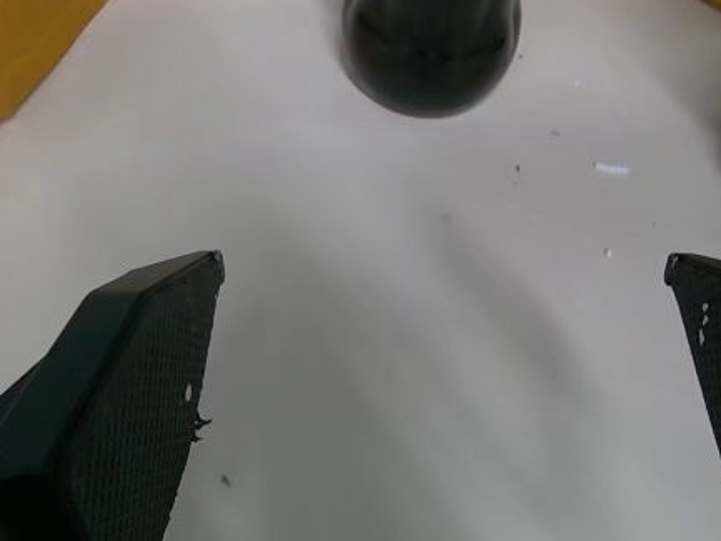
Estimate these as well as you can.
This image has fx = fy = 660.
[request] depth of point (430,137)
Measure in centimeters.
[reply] 20.7 cm
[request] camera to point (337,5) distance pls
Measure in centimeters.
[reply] 23.0 cm
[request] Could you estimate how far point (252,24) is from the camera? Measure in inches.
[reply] 8.9 in
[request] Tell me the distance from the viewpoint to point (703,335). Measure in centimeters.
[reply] 9.3 cm
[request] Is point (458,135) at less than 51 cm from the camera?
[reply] Yes
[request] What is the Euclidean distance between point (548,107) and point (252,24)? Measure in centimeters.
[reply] 10.6 cm
